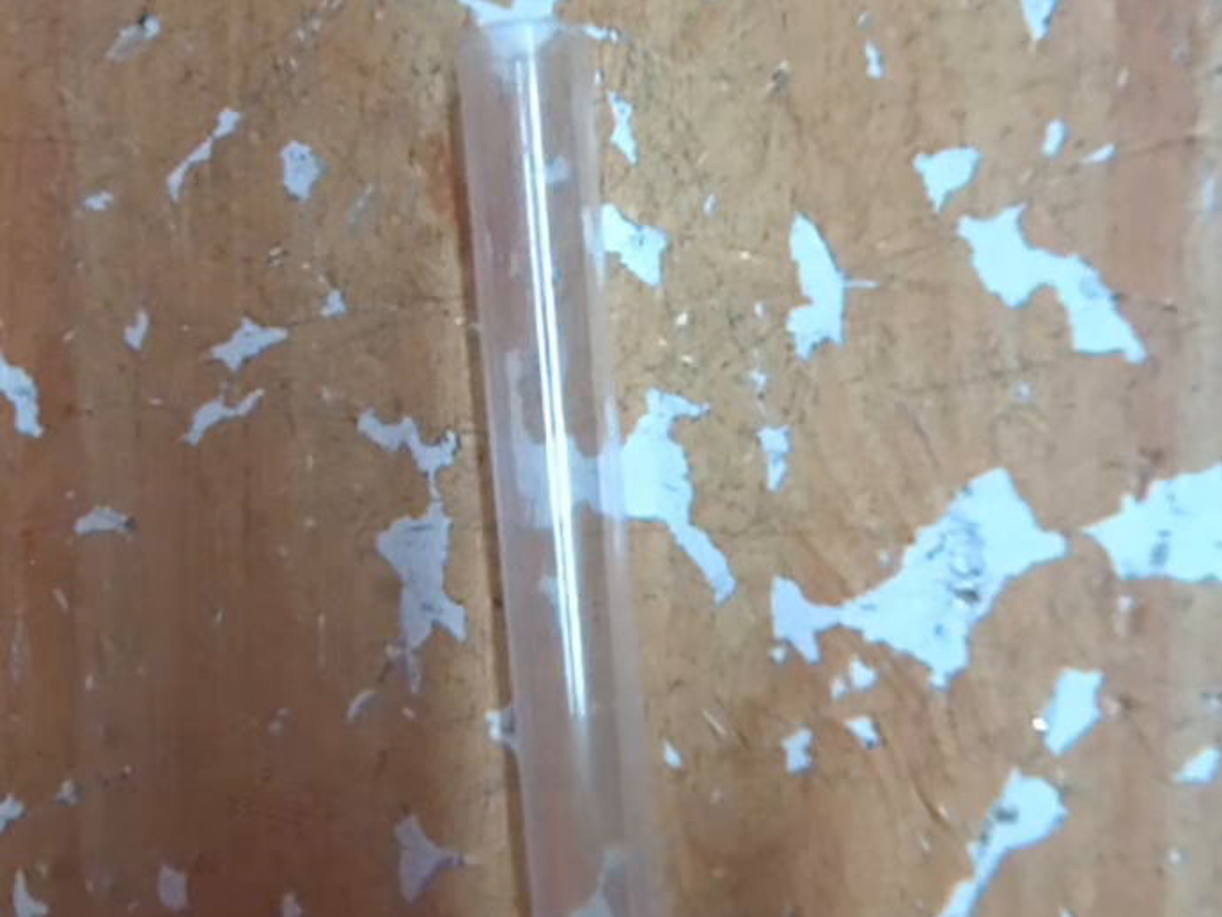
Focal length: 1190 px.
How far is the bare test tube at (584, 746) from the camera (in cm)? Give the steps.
Actual size ≈ 1.6 cm
Edges: (514, 752), (645, 741)
Apparent size = √((645 − 514)² + (752 − 741)²) = 131 px
Distance = focal length × actual size / apparent size = 1190 × 1.6 / 131 = 14.5 cm
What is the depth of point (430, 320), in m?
0.145
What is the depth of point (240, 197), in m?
0.152
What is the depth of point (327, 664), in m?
0.149
